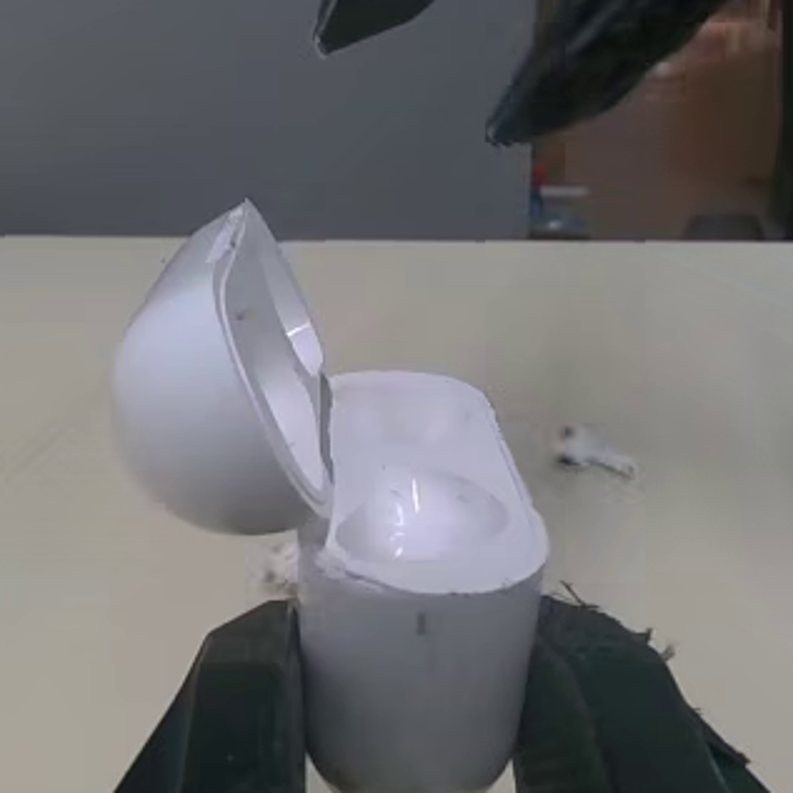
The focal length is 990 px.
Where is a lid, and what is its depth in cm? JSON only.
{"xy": [221, 399], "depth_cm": 7.7}
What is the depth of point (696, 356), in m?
0.43
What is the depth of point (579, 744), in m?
0.07
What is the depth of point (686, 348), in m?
0.44
